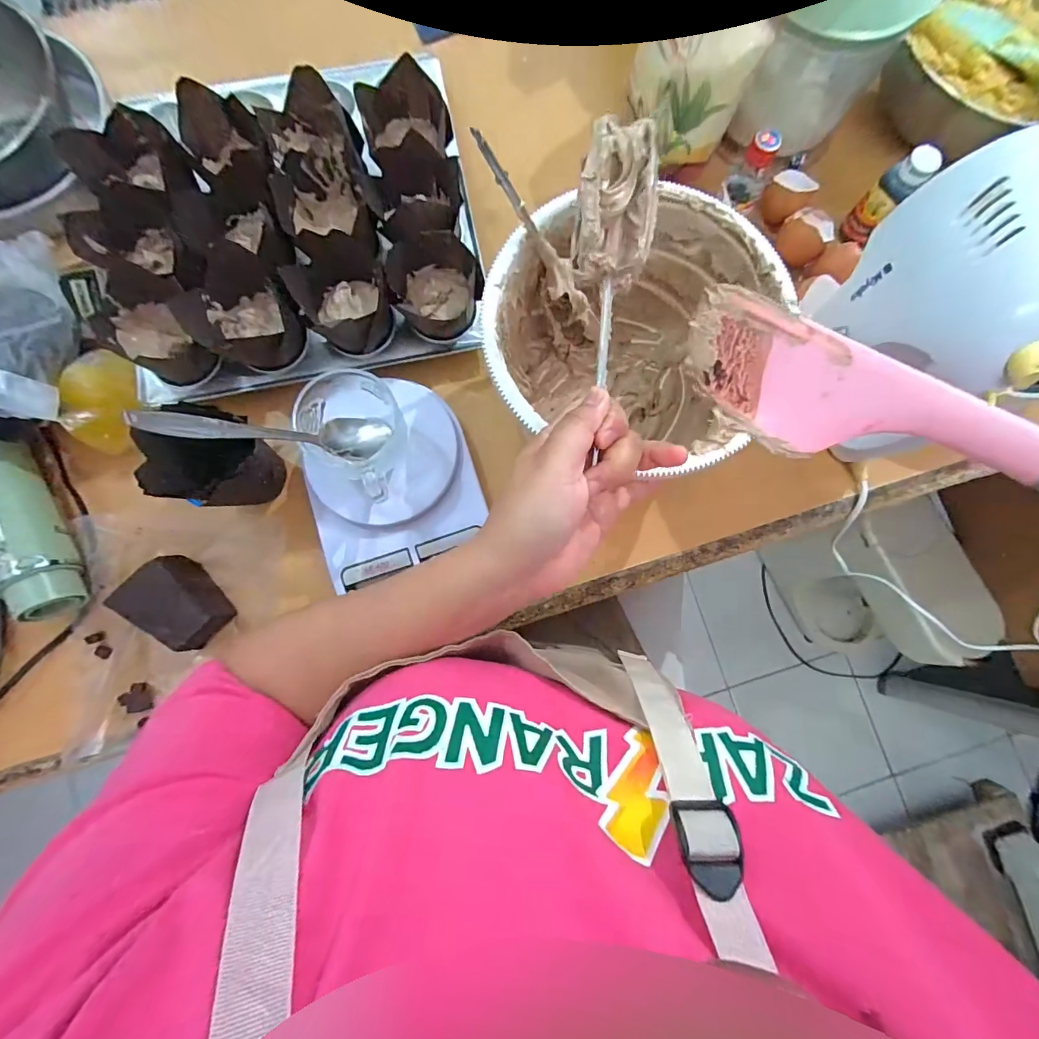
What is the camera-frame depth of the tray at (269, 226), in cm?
39.3
